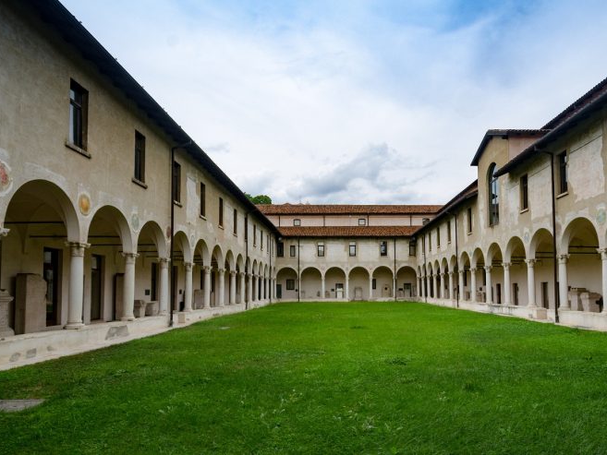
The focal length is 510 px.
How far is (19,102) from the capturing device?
10.8 metres

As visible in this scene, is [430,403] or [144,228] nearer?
[430,403]

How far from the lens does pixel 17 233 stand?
1592cm

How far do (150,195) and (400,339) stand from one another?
9618mm

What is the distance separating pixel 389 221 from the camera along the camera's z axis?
193ft

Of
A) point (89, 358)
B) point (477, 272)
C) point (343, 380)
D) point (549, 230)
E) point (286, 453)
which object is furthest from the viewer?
point (477, 272)

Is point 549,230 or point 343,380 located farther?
point 549,230

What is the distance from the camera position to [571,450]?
451 cm

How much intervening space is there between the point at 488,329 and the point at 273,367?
30.8 feet

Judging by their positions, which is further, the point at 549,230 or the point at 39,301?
the point at 549,230

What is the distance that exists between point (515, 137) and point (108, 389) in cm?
2237

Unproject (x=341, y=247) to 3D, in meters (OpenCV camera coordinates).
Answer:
(4.00, 2.11, 52.92)

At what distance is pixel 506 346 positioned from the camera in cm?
1156

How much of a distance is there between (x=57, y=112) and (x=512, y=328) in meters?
14.3

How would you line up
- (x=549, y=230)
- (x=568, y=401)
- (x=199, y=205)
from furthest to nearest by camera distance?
1. (x=199, y=205)
2. (x=549, y=230)
3. (x=568, y=401)

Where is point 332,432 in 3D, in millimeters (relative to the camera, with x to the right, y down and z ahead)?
(308, 2145, 5349)

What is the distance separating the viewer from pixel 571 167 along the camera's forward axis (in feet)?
57.8

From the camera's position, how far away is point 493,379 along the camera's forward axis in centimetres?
764

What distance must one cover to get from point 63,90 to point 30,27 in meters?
1.66

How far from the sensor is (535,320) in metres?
19.5

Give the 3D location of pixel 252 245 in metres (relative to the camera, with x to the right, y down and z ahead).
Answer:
(-3.61, 1.35, 37.69)

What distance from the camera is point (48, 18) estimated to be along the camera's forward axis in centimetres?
1146

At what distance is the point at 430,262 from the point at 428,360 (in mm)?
35856
